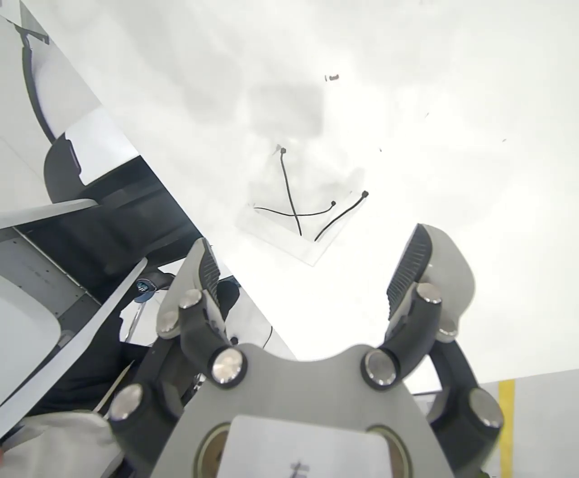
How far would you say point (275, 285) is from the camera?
288 millimetres

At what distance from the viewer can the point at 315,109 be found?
18.8cm

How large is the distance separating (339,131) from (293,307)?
248mm

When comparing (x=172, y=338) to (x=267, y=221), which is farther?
(x=267, y=221)

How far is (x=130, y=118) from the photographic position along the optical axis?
0.20m

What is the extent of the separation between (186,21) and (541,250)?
16.70 inches

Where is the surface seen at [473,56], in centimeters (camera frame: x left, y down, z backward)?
(-13.5, -13.6, -16.3)

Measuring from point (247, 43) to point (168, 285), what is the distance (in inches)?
32.28

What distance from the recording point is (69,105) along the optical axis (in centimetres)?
81.4

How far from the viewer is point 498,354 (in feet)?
1.02

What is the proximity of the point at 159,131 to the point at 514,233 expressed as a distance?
1.305 ft

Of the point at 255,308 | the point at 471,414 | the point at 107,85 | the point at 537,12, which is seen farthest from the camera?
the point at 255,308

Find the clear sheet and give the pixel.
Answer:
(276, 226)

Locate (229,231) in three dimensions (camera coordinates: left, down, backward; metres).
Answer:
(0.097, 0.009, -0.253)

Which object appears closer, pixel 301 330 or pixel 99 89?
pixel 99 89

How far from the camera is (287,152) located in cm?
20.7

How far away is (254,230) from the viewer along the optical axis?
0.25 metres

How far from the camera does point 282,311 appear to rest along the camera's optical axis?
1.016 ft
